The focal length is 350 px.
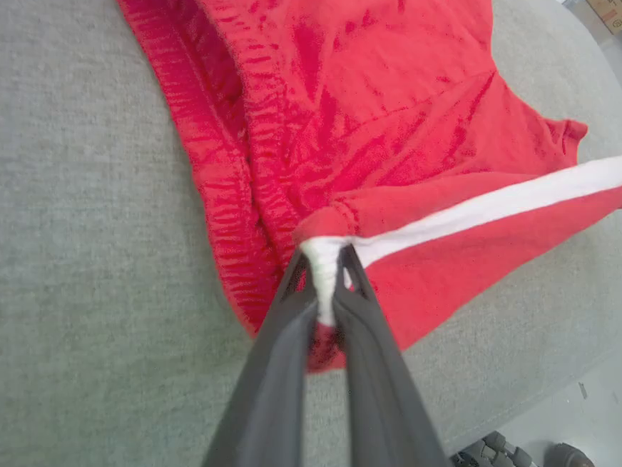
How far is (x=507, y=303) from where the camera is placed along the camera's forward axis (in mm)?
217

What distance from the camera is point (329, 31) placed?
0.170m

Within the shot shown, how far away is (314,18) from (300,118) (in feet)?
0.192

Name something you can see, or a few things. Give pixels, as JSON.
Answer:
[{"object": "knobbly black tyre", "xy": [493, 464]}]

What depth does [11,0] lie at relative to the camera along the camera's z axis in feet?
0.381

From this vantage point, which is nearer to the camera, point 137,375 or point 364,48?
point 137,375

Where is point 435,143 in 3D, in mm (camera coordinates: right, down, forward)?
(72, -52, 199)

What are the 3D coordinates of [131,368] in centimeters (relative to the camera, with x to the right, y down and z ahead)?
(-5.9, 4.4, 11.4)

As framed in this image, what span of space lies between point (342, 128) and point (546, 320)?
195 mm

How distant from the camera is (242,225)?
0.430 feet

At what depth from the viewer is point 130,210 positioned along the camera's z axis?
121 millimetres

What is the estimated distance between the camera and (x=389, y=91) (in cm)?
18.9

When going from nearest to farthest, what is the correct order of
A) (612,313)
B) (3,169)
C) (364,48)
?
(3,169) → (364,48) → (612,313)

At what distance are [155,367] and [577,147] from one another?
346 mm

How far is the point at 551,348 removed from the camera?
231 millimetres

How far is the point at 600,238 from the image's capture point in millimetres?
304

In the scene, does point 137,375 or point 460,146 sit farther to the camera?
point 460,146

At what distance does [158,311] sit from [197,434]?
4.4cm
